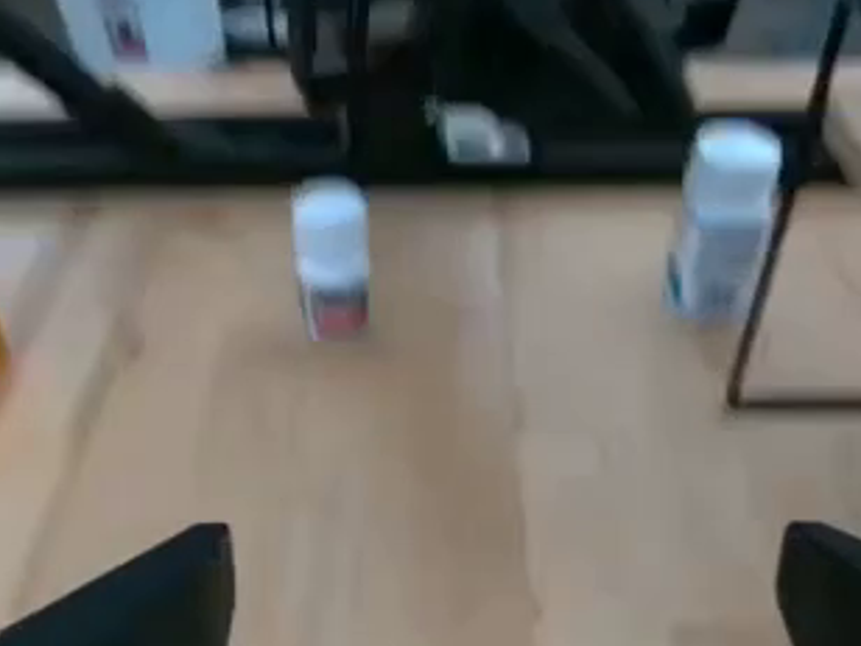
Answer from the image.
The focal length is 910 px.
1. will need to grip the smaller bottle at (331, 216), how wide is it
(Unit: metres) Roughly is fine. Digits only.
0.03
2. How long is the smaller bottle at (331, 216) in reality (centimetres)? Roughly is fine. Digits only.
7
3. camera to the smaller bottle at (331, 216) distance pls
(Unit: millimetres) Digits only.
400
